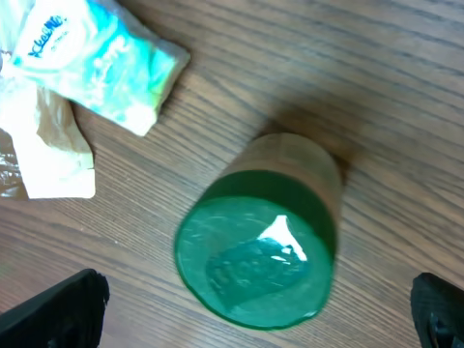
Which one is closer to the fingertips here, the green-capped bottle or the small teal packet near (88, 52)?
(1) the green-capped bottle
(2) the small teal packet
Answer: 1
